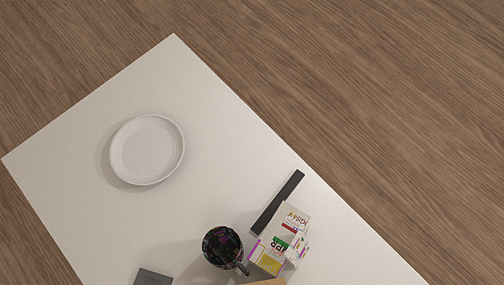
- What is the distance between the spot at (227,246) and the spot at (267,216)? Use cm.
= 11
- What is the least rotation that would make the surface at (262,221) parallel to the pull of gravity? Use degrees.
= 89
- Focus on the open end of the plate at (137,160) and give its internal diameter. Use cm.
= 17
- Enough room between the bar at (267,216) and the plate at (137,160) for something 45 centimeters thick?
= no
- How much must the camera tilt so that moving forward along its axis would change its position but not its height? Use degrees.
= 66
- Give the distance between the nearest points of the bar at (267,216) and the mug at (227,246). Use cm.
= 3
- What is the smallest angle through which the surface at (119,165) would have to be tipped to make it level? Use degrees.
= 30
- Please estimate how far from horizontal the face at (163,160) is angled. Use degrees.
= 0
